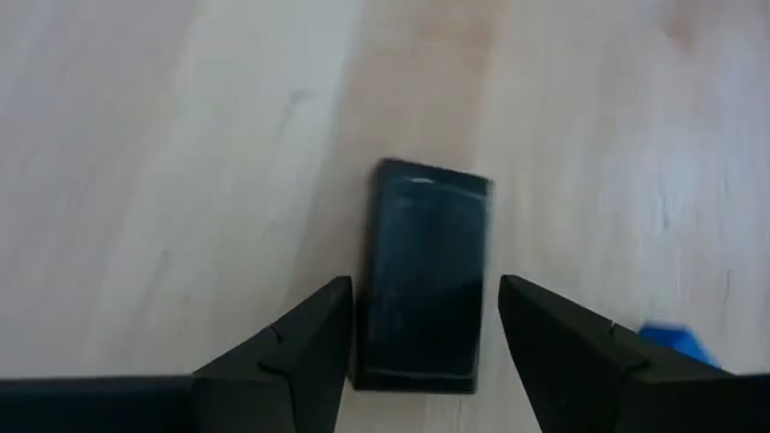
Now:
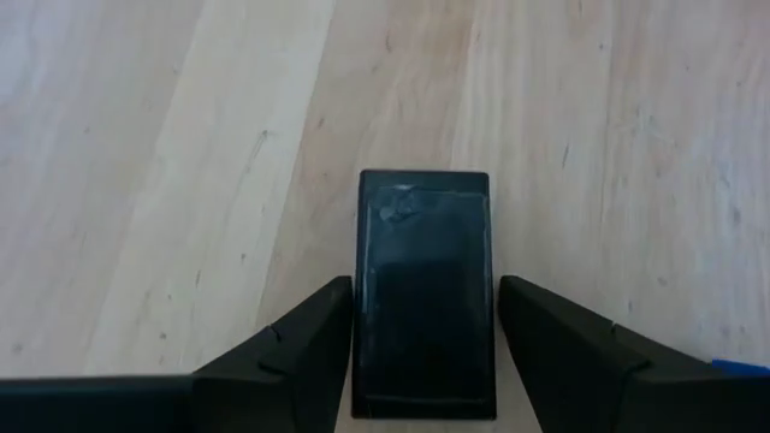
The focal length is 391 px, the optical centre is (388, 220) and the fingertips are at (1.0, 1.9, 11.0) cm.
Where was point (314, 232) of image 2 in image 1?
[349, 202]
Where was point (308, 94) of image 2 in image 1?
[343, 64]
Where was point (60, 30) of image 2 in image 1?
out of view
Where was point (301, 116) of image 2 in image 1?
[336, 84]
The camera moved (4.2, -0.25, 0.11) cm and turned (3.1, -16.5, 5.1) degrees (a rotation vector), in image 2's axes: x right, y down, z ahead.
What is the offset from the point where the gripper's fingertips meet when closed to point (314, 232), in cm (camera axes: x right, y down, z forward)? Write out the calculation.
Match in image 1: (349, 202)
Lens distortion: small
Without the rotation = (349, 202) rotated by (-3.1, 16.5, -5.1) degrees = (462, 222)
Parallax in x = 462 − 314 = 148 px
Pixels from centre = 462 − 388 = 74 px
Depth = (focal length × move right − pixels from centre × move ahead) ÷ parallax = (391 × 4.2 − 74 × 0.11) ÷ 148 = (1642.2 − 8.14) ÷ 148 = 1634.06 ÷ 148 = 11.0 cm
Right of the camera = (x − centre x) × depth ÷ focal length = (314 − 388) × 11.0 ÷ 391 = -2.1 cm
Down from the camera = (y − centre y) × depth ÷ focal length = (232 − 220) × 11.0 ÷ 391 = 0.3 cm
From the fingertips = (right, down, depth) − fingertips = (-2.1, 0.3, 11.0) − (1.0, 1.9, 11.0) = (-3.1, -1.6, 0.0) cm
Between the fingers? maybe
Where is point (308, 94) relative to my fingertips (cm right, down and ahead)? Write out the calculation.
Match in image 1: (343, 64)
Lens distortion: small
Without the rotation = (343, 64) rotated by (-3.1, 16.5, -5.1) degrees = (443, 87)
Parallax in x = 443 − 308 = 135 px
Pixels from centre = 443 − 388 = 55 px
Depth = (focal length × move right − pixels from centre × move ahead) ÷ parallax = (391 × 4.2 − 55 × 0.11) ÷ 135 = (1642.2 − 6.05) ÷ 135 = 1636.15 ÷ 135 = 12.1 cm
Right of the camera = (x − centre x) × depth ÷ focal length = (308 − 388) × 12.1 ÷ 391 = -2.5 cm
Down from the camera = (y − centre y) × depth ÷ focal length = (94 − 220) × 12.1 ÷ 391 = -3.9 cm
From the fingertips = (right, down, depth) − fingertips = (-2.5, -3.9, 12.1) − (1.0, 1.9, 11.0) = (-3.5, -5.8, 1.1) cm
Between the fingers? no
